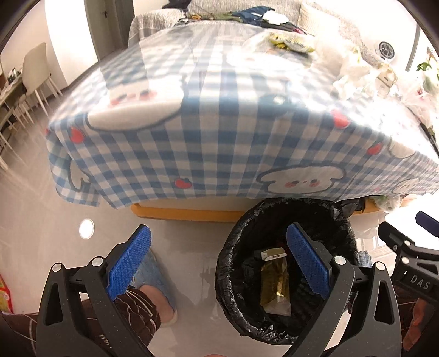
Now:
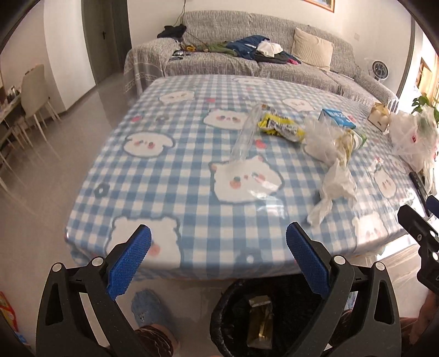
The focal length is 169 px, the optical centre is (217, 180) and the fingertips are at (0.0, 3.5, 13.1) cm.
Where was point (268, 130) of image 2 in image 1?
[278, 42]
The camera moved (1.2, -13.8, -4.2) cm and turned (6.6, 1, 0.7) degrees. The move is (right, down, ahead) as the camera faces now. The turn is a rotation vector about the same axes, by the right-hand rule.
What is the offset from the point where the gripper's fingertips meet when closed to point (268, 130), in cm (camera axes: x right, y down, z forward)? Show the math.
Same point in image 1: (278, 42)
Lens distortion: too large to triangulate
Estimated depth ≈ 29.6 cm
Right of the camera ≈ 9.4 cm
Down from the camera ≈ -9.4 cm
Offset = (right, down, depth) - fingertips = (9.4, -9.4, 29.6) - (0.0, 3.5, 13.1) = (9.4, -12.9, 16.5) cm
Is that point where the fingertips would close? no
